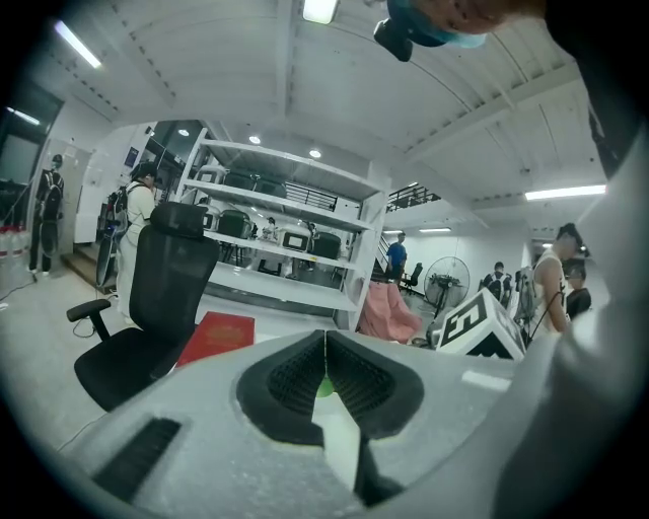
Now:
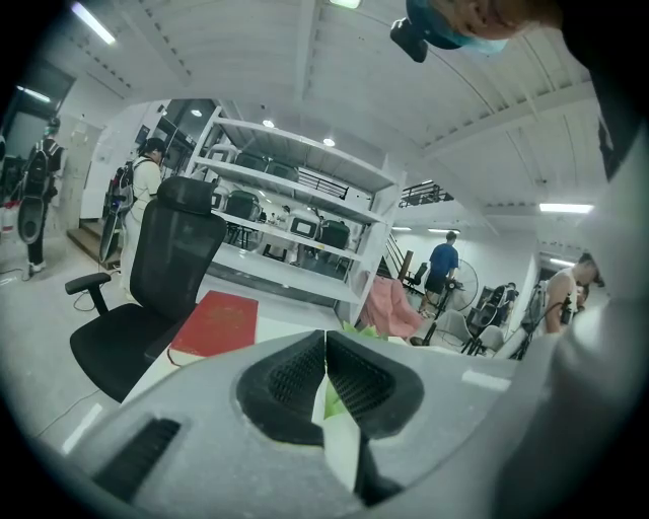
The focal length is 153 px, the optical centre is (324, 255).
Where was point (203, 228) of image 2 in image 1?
[196, 249]
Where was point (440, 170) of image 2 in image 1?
[425, 172]
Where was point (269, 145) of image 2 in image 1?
[256, 163]
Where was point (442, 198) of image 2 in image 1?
[430, 198]
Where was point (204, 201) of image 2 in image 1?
[196, 224]
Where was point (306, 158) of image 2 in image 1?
[293, 173]
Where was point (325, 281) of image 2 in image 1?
[321, 291]
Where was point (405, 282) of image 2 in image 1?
[402, 284]
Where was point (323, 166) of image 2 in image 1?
[310, 179]
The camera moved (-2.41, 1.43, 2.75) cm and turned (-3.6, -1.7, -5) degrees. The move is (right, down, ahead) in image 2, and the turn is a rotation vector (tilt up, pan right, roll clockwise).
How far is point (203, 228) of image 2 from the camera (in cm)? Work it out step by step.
In image 1: (196, 249)
Lens distortion: too large to triangulate
Depth by eye ~ 58.2 cm
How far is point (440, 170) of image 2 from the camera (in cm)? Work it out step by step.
In image 1: (425, 172)
Lens distortion: too large to triangulate
Depth by eye ~ 202.2 cm
